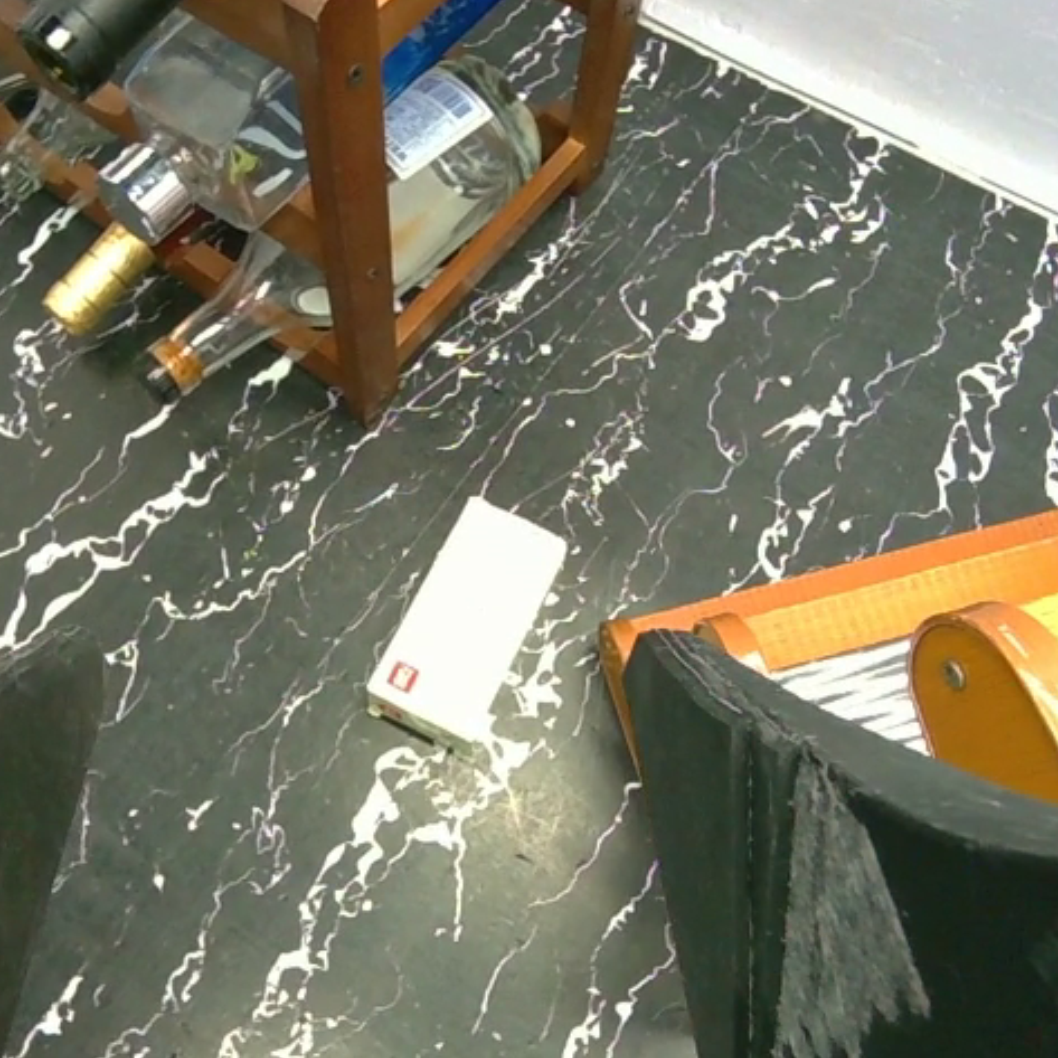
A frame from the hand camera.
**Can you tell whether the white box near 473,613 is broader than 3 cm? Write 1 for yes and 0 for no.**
1

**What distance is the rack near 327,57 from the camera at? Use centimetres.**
Approximately 31 cm

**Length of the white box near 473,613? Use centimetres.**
Approximately 11 cm

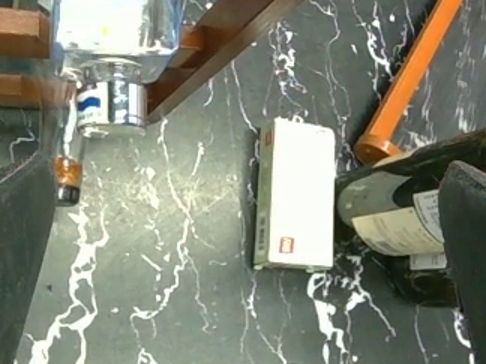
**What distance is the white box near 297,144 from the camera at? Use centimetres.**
Approximately 51 cm

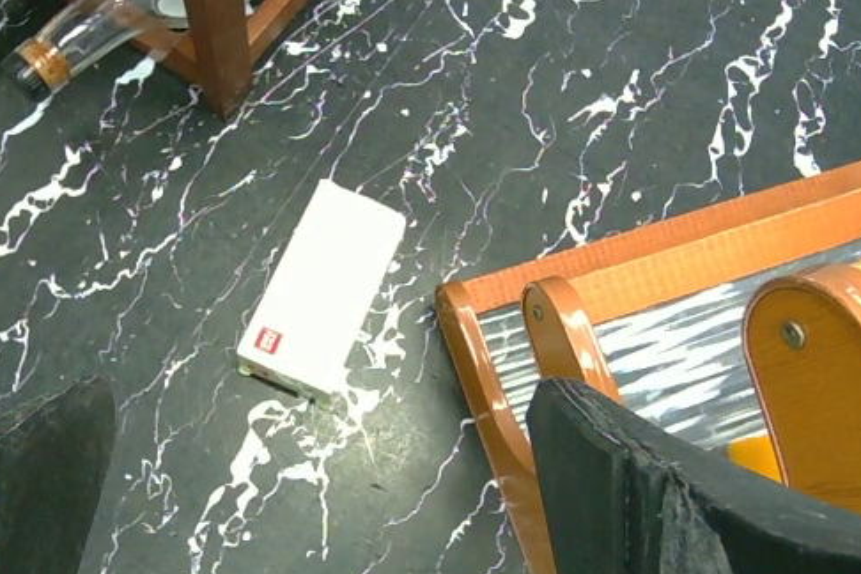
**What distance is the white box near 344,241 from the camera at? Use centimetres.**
Approximately 43 cm

